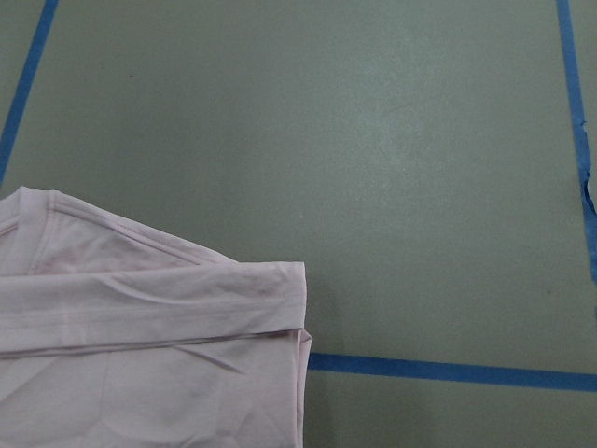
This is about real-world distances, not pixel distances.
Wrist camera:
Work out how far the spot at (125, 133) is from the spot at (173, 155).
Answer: Around 3.9 cm, point to point.
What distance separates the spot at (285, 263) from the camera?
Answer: That's 26.4 cm.
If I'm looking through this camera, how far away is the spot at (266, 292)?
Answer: It's 26.0 cm away.
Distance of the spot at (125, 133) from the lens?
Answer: 29.8 cm or so.
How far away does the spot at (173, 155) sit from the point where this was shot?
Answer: About 29.3 cm from the camera.
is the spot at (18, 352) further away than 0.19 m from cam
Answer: Yes
